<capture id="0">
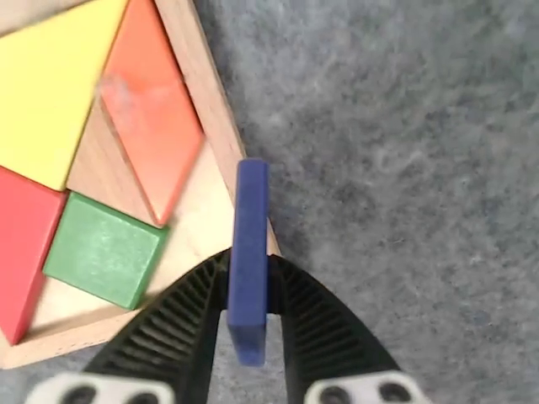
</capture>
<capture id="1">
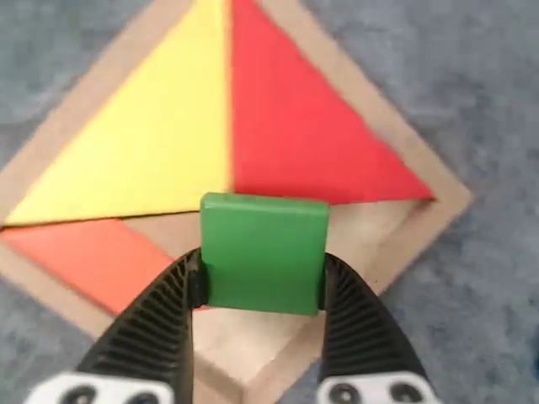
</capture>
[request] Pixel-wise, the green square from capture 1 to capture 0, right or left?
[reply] Left
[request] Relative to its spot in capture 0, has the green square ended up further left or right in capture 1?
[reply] Right
